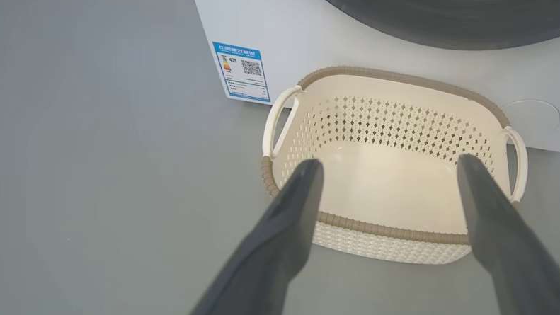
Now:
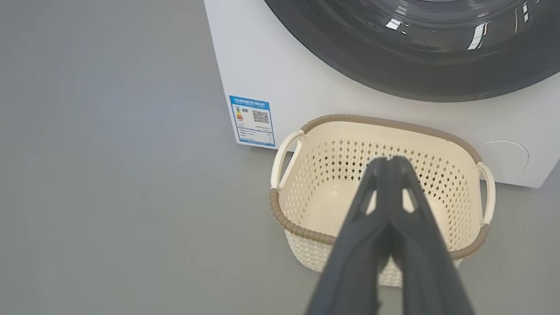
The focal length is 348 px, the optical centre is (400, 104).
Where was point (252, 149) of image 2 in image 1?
[243, 104]
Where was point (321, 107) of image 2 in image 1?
[323, 57]
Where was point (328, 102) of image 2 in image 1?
[331, 52]
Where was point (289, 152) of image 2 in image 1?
[286, 109]
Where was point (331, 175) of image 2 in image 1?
[334, 136]
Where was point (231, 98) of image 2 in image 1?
[216, 45]
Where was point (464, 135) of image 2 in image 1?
[488, 92]
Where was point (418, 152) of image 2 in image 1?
[433, 112]
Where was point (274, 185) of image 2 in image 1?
[266, 151]
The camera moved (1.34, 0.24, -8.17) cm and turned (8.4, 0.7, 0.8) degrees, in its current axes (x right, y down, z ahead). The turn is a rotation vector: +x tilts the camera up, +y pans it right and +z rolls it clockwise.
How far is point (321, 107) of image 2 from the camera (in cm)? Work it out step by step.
Match in image 1: (323, 57)
Lens distortion: small
Without the rotation = (323, 57) rotated by (-8.4, -0.7, -0.8) degrees = (319, 109)
Shift in x = 319 - 321 = -2 px, too small to triangulate
Estimated depth ~ 54.9 cm
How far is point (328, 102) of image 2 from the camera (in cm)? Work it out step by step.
Match in image 1: (331, 52)
Lens distortion: small
Without the rotation = (331, 52) rotated by (-8.4, -0.7, -0.8) degrees = (327, 104)
Shift in y = 104 - 102 = 2 px, too small to triangulate
Estimated depth ~ 54.2 cm
